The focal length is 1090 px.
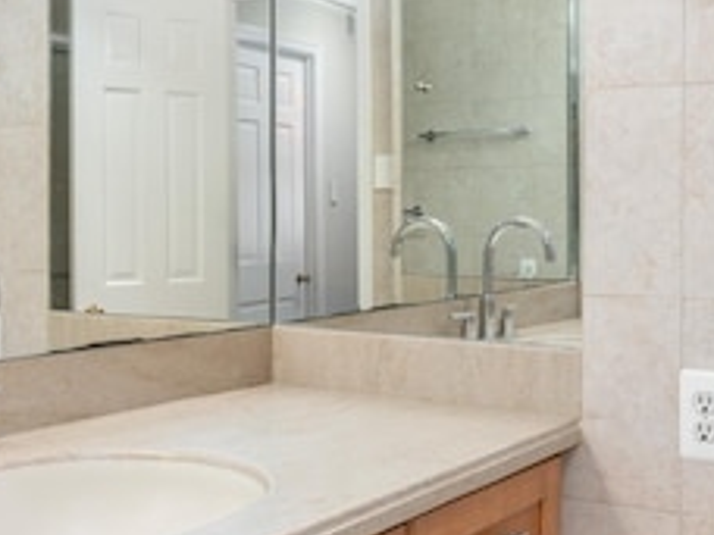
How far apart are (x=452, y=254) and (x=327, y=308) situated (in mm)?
288

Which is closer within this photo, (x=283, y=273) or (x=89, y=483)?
(x=89, y=483)

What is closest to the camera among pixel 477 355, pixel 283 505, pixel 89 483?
pixel 283 505

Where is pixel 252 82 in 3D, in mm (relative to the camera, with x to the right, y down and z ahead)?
(-217, -380, 2209)

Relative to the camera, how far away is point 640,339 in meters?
1.73

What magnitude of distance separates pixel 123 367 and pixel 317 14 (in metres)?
0.84

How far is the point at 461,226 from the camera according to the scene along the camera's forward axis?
79.8 inches

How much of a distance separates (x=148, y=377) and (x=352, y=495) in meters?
0.68

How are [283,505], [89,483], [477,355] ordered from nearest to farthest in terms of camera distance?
[283,505]
[89,483]
[477,355]

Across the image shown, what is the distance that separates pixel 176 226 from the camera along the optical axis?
2090mm

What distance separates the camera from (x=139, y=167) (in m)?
2.02

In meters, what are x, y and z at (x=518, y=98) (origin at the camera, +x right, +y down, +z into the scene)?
(0.29, -0.30, 1.95)

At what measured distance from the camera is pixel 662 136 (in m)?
1.70

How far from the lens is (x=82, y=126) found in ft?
6.18

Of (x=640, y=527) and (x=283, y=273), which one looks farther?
(x=283, y=273)

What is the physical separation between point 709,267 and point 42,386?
103cm

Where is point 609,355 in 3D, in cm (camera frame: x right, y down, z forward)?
(40, 14, 176)

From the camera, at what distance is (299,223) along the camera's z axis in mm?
2227

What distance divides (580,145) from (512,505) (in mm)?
587

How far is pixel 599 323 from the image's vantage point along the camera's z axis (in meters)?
1.76

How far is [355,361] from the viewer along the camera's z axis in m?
2.05

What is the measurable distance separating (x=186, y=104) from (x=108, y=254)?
0.38 m

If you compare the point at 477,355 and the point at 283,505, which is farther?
the point at 477,355
